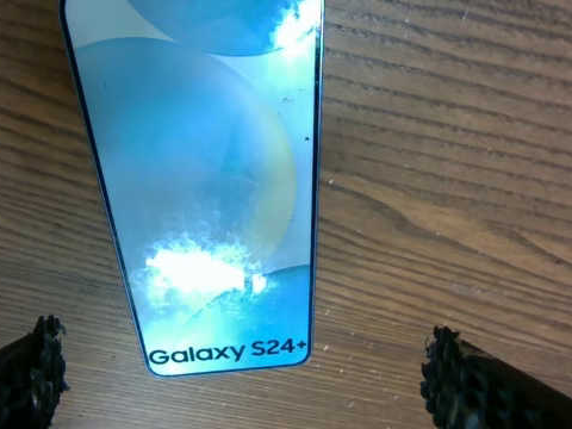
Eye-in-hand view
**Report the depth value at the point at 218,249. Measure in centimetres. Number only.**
14.5

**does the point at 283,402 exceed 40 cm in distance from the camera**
No.

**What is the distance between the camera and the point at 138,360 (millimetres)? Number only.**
176

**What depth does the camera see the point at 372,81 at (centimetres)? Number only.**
13.5

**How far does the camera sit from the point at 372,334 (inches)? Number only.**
7.5

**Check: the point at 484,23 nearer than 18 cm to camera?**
Yes.

